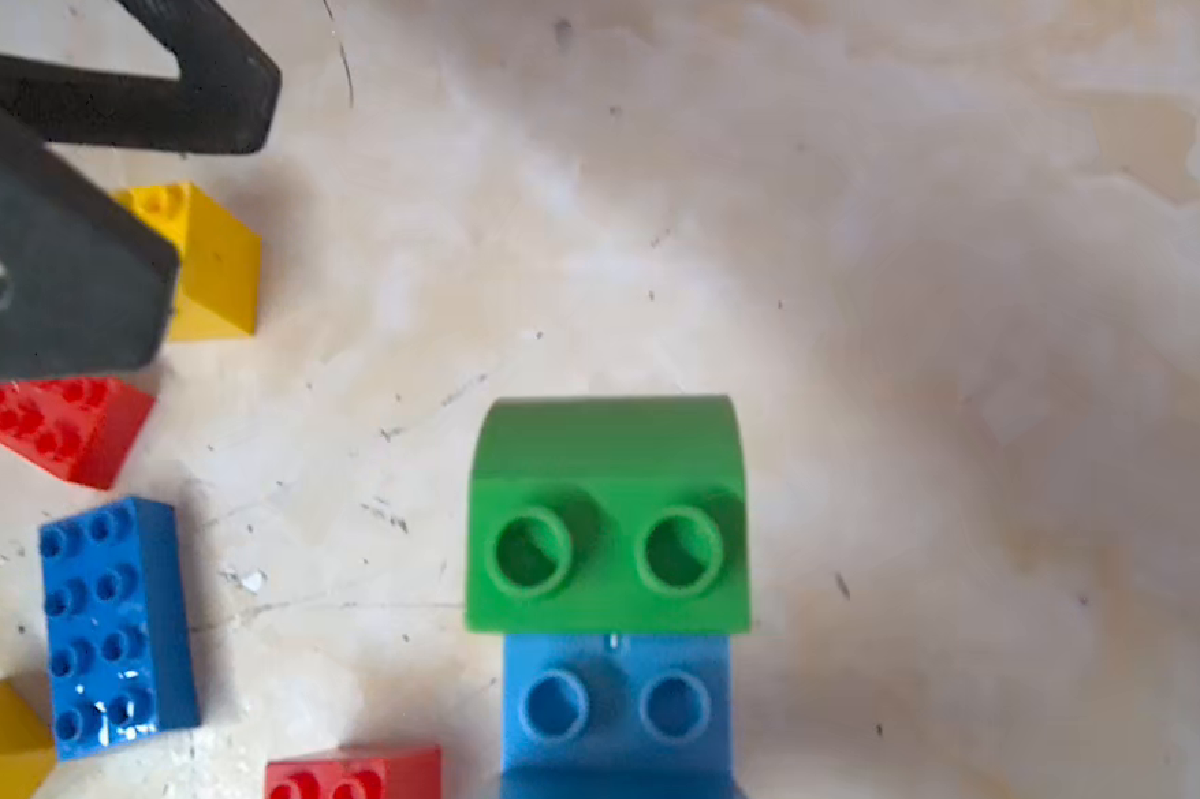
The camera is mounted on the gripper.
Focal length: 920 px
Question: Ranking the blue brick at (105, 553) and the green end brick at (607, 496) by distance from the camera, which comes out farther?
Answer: blue brick

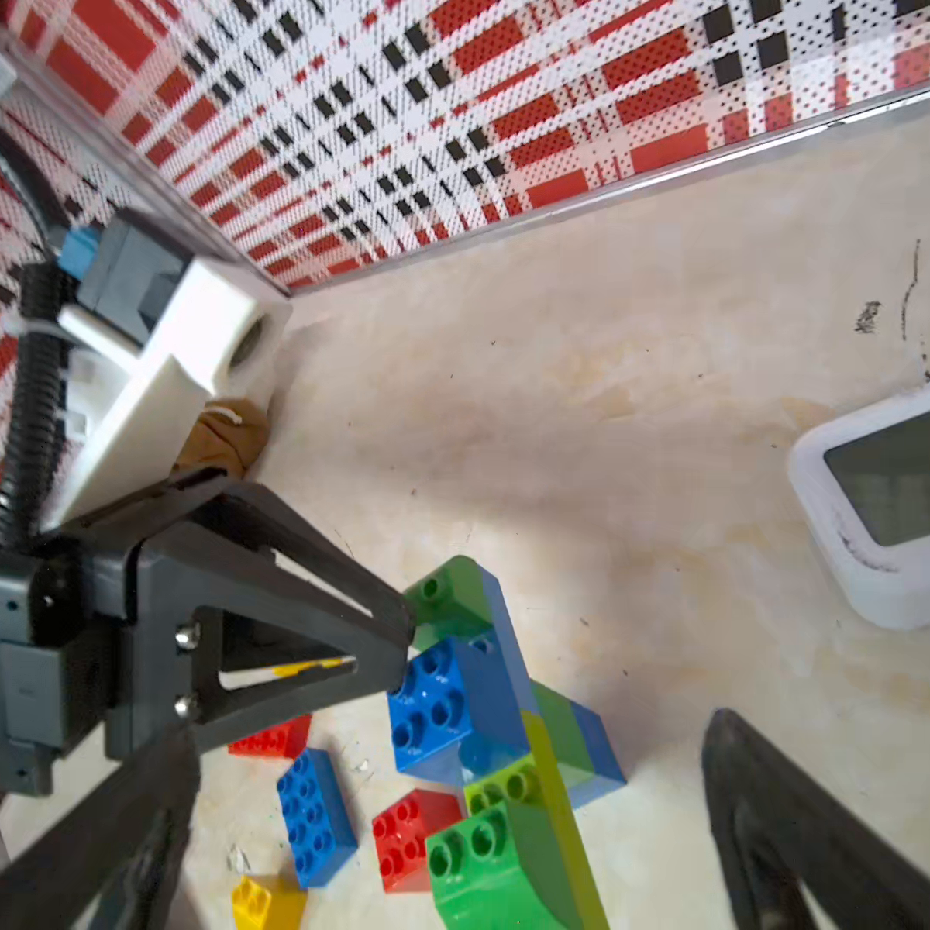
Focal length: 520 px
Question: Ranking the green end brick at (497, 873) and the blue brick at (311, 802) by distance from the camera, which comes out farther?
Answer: blue brick

